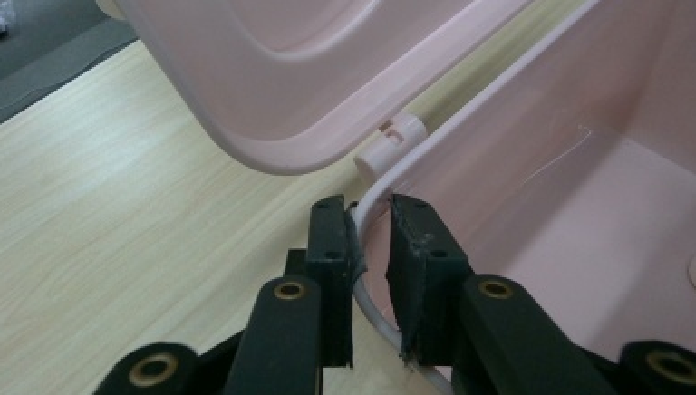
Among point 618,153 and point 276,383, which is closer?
point 276,383

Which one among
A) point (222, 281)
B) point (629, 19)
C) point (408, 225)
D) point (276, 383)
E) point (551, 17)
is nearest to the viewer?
point (276, 383)

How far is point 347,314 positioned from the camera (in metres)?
0.077

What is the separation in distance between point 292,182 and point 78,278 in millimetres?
143

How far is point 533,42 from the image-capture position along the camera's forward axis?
0.983ft

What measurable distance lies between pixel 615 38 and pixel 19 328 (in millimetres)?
343

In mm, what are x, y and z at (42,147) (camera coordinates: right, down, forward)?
(-232, -38, 290)

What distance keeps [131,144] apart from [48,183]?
0.063 meters

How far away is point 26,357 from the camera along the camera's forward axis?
0.698ft

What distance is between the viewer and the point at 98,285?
0.757 ft

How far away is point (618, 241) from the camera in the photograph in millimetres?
217

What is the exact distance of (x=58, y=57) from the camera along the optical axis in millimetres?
1338

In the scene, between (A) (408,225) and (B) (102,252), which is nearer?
(A) (408,225)

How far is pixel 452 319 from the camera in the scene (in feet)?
0.246

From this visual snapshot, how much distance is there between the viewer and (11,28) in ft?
4.712

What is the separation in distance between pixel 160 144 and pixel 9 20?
1764 mm

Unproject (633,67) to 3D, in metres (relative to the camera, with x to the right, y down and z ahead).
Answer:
(0.151, -0.068, 0.211)

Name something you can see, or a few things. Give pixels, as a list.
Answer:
- white hinge knuckle (388, 145)
